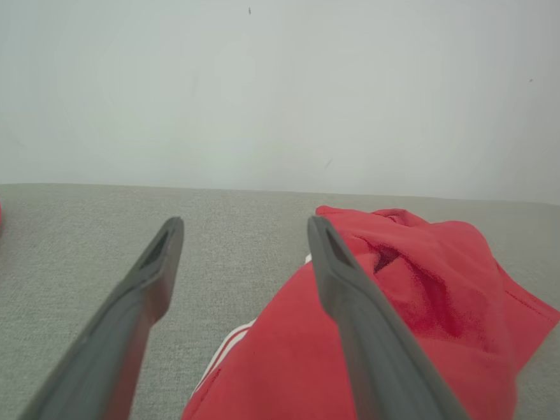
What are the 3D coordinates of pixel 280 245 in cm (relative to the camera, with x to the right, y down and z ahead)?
(0.0, 3.8, 32.5)

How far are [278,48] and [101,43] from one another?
0.302m

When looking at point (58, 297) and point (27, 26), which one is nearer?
point (58, 297)

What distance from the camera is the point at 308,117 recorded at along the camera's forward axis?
606 millimetres

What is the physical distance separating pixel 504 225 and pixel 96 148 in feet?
2.211

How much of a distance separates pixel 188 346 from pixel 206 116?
0.456 m

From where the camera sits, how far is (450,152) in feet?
2.301

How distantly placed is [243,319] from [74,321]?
0.412 feet

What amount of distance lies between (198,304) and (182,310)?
13mm

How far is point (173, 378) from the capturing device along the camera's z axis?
18.5 cm

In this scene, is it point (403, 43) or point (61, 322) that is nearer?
point (61, 322)

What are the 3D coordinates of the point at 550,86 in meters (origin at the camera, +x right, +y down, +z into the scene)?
(0.560, -0.256, 0.682)

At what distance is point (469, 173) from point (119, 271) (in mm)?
752

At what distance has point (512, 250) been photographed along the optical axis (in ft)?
1.265

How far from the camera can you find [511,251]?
38.2 cm

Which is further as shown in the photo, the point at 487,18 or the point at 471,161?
the point at 471,161

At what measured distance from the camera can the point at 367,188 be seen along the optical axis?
2.293 feet

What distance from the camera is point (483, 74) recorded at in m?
0.642

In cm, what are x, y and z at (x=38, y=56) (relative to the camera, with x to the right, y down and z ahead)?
(-40.6, -26.2, 46.5)

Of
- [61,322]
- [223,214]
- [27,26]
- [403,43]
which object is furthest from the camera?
[403,43]

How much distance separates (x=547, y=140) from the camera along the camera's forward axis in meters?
0.738

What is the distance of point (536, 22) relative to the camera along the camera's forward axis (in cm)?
61.8

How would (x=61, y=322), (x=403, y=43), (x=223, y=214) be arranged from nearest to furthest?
(x=61, y=322)
(x=223, y=214)
(x=403, y=43)
